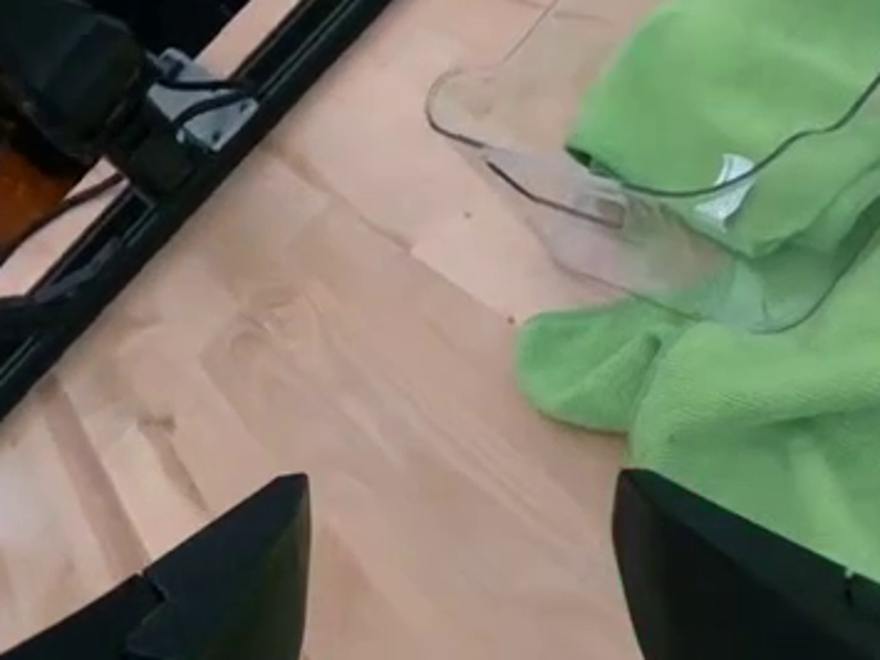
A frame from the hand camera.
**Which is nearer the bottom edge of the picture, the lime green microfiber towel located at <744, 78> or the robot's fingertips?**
The robot's fingertips are nearer the bottom of the picture than the lime green microfiber towel located at <744, 78>.

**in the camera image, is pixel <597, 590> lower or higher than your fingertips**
In the camera image, pixel <597, 590> appears lower than the fingertips.

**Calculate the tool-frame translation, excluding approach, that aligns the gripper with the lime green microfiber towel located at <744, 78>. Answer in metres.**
In the tool frame, pointing the fingers straight at the lime green microfiber towel located at <744, 78> calls for a shift of 0.152m to the right and 0.052m up.

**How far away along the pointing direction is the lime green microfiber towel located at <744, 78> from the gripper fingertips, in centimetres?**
The lime green microfiber towel located at <744, 78> is 28.7cm ahead.

